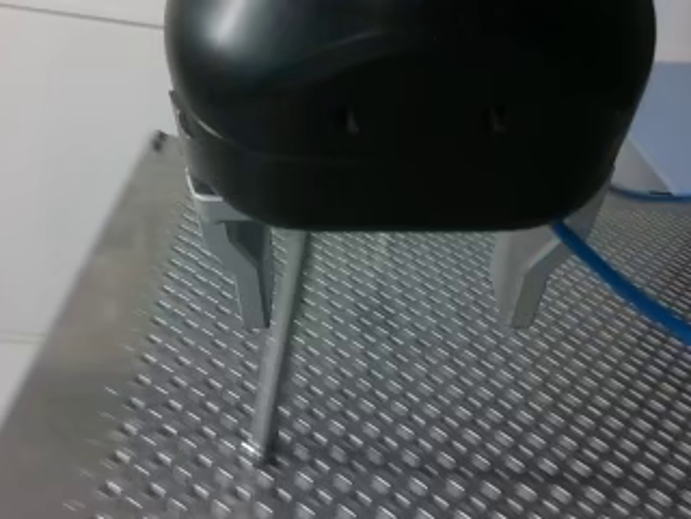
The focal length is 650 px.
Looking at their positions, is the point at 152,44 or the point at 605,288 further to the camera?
the point at 152,44

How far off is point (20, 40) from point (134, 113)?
0.678ft

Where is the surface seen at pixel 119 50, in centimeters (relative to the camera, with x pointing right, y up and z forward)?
(-37.7, 34.8, 110.8)

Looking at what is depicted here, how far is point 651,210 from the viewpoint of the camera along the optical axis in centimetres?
78.2

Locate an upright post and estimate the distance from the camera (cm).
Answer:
(273, 379), 31.4 cm

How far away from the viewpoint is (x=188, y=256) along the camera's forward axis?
50.8cm

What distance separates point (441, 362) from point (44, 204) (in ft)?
3.367

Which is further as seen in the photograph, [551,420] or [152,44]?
[152,44]

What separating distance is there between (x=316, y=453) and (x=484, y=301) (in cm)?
23.0

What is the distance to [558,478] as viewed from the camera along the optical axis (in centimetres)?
36.2

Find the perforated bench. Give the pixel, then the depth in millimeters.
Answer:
(435, 444), 368 millimeters

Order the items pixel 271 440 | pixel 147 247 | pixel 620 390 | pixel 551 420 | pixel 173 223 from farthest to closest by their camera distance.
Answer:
pixel 173 223 > pixel 147 247 > pixel 620 390 > pixel 551 420 > pixel 271 440

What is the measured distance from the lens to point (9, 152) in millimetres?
1177

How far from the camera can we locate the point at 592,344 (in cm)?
49.4

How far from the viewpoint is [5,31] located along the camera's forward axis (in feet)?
3.535

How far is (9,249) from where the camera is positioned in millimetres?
1273

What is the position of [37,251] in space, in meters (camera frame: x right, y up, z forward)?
(-0.602, 0.015, 1.282)

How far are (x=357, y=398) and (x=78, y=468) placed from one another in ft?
0.518

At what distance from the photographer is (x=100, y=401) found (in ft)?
1.161

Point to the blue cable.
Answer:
(679, 329)
